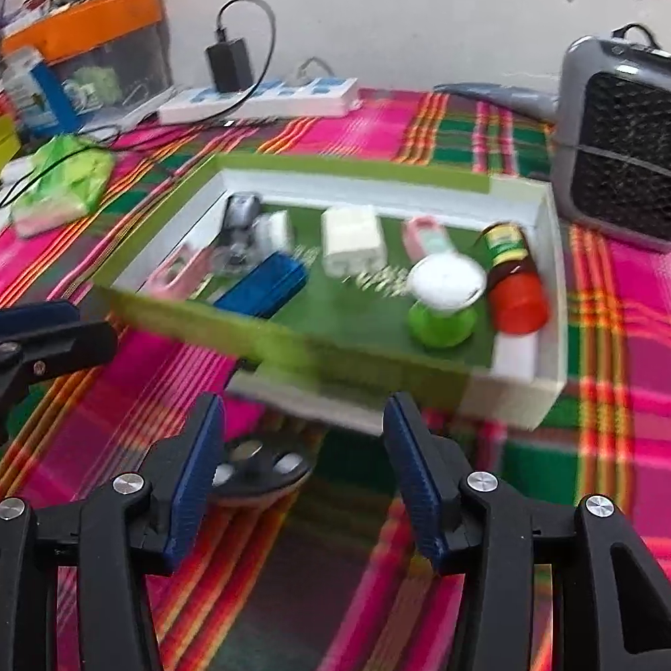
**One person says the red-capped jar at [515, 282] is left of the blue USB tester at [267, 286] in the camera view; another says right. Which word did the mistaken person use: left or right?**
Left

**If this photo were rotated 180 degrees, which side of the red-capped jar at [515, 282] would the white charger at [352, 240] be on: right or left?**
Right

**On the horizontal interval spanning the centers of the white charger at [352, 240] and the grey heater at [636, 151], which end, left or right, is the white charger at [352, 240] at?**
Left

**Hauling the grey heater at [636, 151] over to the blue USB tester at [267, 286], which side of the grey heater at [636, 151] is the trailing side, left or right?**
Right

